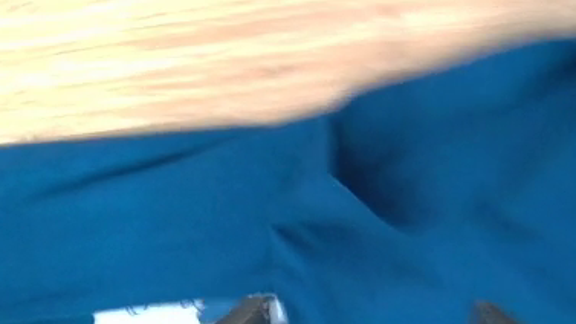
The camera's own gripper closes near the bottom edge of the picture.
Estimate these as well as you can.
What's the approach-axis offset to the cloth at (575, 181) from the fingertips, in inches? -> 4.7 in in the pointing direction.
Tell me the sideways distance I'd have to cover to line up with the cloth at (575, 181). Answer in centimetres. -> It's 9.5 cm to the right.
